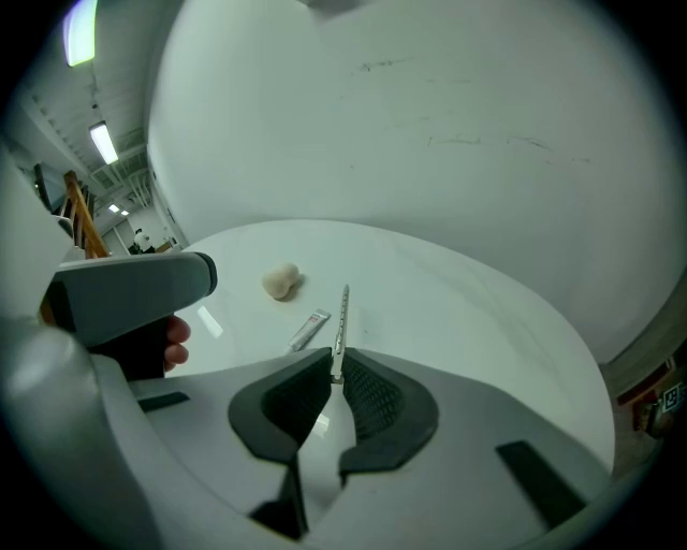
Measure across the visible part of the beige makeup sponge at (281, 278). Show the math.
Real size ≈ 5.4 cm
Opposite edges: (268, 292), (295, 265)
Apparent size = sqrt((295 - 268)^2 + (292 - 265)^2) = 38 px
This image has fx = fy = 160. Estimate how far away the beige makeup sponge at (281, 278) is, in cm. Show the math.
Distance = focal length * real size / apparent size = 160 * 5.4 / 38 = 22.7 cm
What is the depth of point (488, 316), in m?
0.15
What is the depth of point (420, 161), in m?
0.24
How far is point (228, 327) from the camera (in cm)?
20.4
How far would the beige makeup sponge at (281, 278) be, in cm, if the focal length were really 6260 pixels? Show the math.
Distance = focal length * real size / apparent size = 6260 * 5.4 / 38 = 889.6 cm
